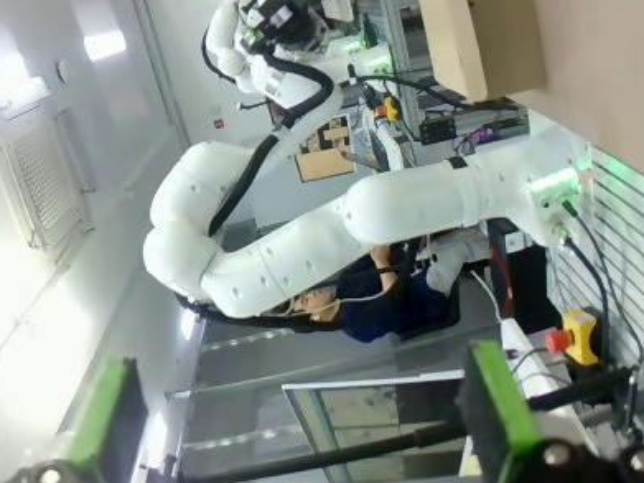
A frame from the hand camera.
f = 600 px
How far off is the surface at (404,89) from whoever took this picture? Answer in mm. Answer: 2308
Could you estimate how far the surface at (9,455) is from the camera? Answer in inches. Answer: 83.3
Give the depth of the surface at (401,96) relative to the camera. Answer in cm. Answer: 232.5
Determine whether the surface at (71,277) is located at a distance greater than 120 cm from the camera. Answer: Yes.
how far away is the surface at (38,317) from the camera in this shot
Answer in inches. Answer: 103.5
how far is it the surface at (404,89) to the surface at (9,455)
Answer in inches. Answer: 87.7
